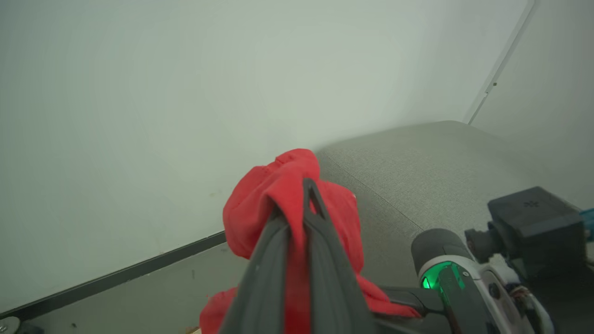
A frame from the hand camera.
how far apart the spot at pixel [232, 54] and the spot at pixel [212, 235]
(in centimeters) 49.8cm.
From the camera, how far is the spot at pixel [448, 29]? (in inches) 30.5in.
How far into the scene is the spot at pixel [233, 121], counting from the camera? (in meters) 0.499m.
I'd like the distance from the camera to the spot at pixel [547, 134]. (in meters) 0.857m.
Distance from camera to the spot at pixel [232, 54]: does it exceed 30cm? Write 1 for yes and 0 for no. 1
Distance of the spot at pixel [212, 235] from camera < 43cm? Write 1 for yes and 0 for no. 0
